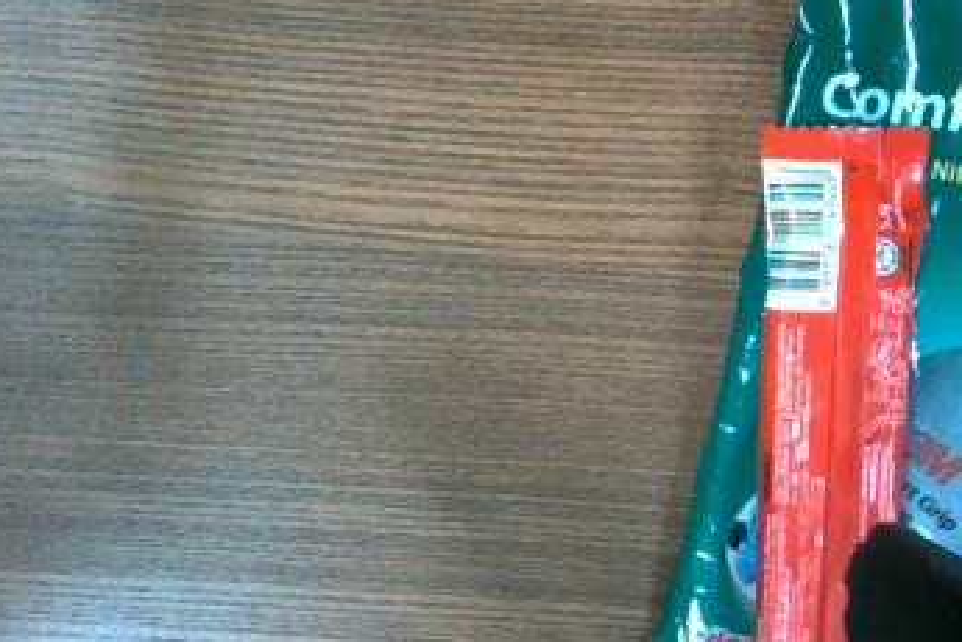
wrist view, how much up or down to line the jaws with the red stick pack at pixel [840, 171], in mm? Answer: 5 mm up
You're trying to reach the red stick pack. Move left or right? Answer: Right
